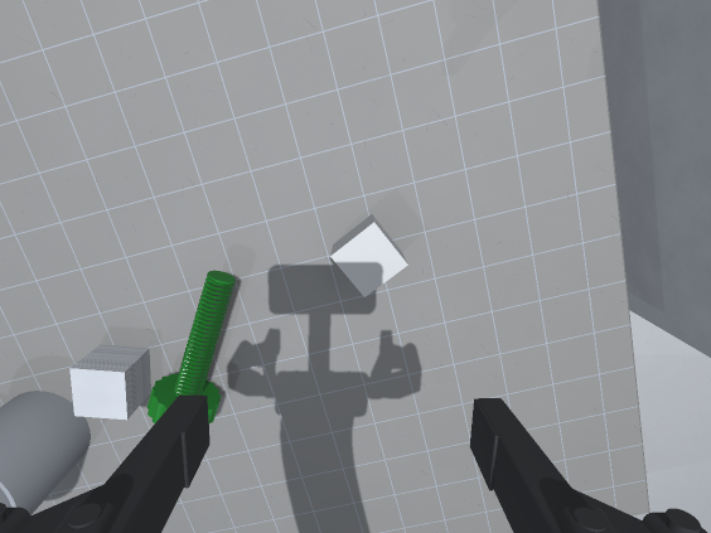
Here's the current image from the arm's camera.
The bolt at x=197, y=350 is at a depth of 11.8 in.
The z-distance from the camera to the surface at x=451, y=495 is 14.5 in.
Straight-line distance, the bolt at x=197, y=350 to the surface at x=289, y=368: 2.8 in.
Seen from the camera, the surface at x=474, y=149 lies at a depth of 11.6 in.
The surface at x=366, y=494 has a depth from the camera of 14.5 in.
